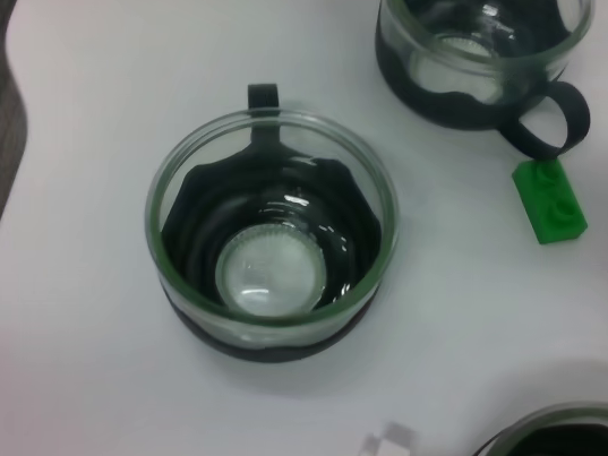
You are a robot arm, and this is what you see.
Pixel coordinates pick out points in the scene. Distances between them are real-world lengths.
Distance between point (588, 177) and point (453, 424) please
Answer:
11.5 cm
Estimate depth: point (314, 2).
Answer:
30.6 cm
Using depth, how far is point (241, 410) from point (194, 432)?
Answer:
1.7 cm
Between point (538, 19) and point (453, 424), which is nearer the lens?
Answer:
point (453, 424)
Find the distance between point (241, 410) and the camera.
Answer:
22.7 cm
